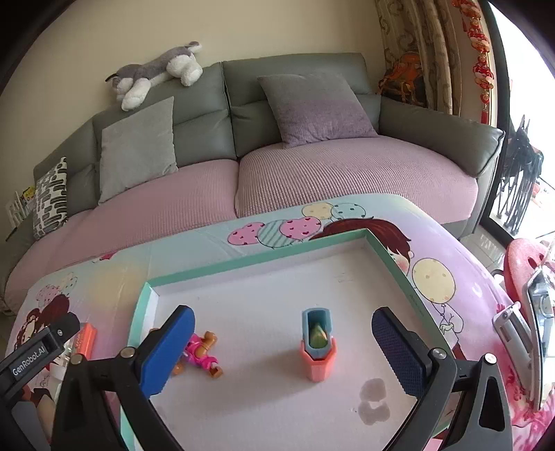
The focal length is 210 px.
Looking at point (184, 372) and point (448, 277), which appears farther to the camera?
point (448, 277)

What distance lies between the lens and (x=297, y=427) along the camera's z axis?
0.406ft

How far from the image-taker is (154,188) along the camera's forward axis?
1.982 ft

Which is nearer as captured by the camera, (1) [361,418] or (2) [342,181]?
(1) [361,418]

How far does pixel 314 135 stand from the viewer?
2.300 feet

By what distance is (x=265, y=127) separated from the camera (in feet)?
2.585

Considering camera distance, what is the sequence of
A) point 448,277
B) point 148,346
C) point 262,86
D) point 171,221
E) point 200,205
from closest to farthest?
point 148,346
point 448,277
point 171,221
point 200,205
point 262,86

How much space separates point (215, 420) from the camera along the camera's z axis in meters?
0.132

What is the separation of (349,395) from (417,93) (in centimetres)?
133.7

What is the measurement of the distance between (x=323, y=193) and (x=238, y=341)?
34.2 cm

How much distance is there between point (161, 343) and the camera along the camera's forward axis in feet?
0.239

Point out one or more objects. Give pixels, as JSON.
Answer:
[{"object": "plush dog", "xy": [156, 73]}]

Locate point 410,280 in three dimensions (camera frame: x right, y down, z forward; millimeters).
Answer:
(147, 40, 208)

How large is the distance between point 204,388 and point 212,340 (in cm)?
5.0

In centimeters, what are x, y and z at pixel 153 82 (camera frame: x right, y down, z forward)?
(-64.9, -82.2, 69.3)

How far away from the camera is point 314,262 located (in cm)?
25.6

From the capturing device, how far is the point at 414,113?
0.696m

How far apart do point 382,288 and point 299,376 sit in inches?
5.06
